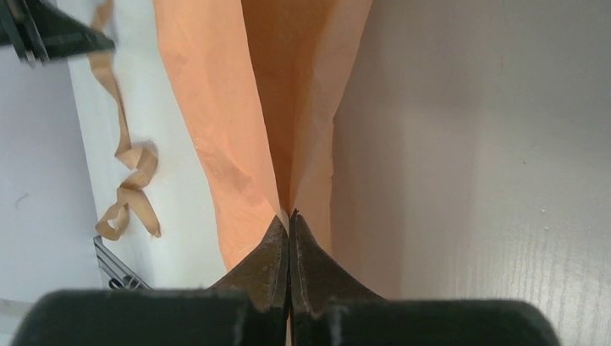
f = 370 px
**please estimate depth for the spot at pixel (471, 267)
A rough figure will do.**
Along the camera's viewing axis, the spot at pixel (471, 267) is 189 mm out.

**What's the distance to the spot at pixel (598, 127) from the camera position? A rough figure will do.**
The depth of the spot at pixel (598, 127) is 142 mm.

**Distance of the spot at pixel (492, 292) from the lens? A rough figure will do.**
From the look of it, the spot at pixel (492, 292) is 184 mm from the camera.

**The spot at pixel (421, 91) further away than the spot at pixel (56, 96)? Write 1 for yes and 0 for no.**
0

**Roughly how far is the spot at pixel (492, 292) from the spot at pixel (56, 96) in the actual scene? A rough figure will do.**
The distance separating the spot at pixel (492, 292) and the spot at pixel (56, 96) is roughly 823 mm.

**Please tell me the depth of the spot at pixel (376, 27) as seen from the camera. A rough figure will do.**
The spot at pixel (376, 27) sits 201 mm from the camera.

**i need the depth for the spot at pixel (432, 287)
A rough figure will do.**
The spot at pixel (432, 287) appears at a camera distance of 208 mm.

